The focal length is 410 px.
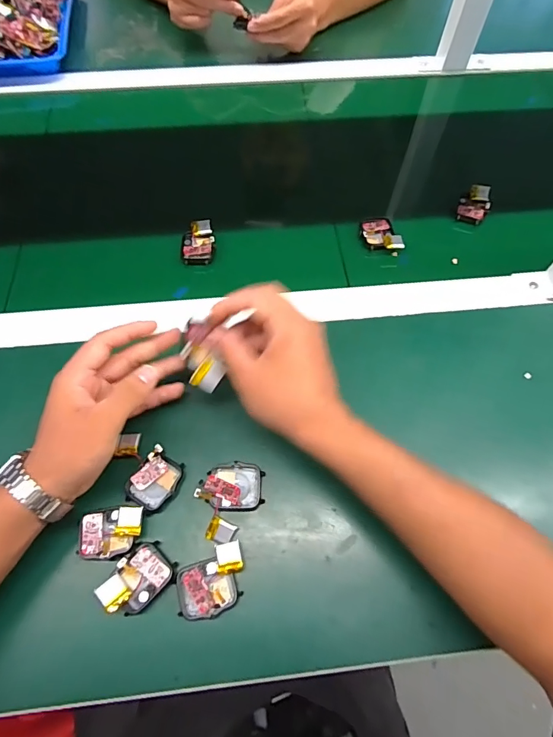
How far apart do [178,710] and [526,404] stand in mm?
432

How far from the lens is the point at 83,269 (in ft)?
1.717

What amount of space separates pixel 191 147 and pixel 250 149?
16.7 centimetres

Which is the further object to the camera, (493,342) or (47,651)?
(493,342)

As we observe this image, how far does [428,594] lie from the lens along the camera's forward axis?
32.4 centimetres

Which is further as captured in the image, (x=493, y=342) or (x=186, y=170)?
(x=186, y=170)

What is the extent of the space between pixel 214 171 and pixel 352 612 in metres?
1.086

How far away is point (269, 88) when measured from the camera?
2.490 ft

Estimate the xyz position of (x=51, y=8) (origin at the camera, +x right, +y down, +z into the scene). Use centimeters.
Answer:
(-34.2, -54.8, 62.9)

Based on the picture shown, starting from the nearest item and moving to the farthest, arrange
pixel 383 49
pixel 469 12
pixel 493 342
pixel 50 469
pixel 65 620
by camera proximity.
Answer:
pixel 50 469, pixel 65 620, pixel 493 342, pixel 469 12, pixel 383 49

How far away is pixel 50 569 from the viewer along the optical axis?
1.084 ft

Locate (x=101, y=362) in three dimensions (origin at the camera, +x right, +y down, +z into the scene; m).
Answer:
(-0.136, -0.004, 0.323)

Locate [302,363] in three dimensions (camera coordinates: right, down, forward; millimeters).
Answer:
(19, -4, 297)

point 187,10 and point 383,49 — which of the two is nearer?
point 187,10

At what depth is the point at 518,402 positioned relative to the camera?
399 millimetres

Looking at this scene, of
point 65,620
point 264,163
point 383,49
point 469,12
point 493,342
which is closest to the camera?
point 65,620

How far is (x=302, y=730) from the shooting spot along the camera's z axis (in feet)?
1.251

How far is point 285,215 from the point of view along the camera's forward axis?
1168mm

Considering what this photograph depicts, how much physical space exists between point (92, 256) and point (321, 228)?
0.289m

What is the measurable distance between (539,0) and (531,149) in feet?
1.246

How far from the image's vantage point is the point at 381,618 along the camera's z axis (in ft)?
1.038

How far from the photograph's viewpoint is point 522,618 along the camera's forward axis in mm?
258

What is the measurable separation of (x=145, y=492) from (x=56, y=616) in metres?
0.113
